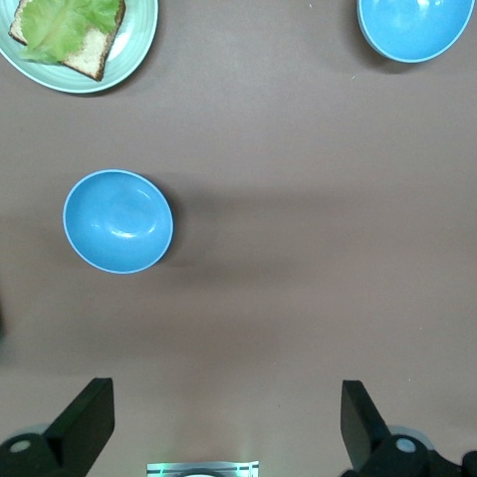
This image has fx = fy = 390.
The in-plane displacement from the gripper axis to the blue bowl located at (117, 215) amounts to 17.6 centimeters to the left and 6.7 centimeters up.
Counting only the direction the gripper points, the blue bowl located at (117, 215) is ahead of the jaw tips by 36.6 centimeters.
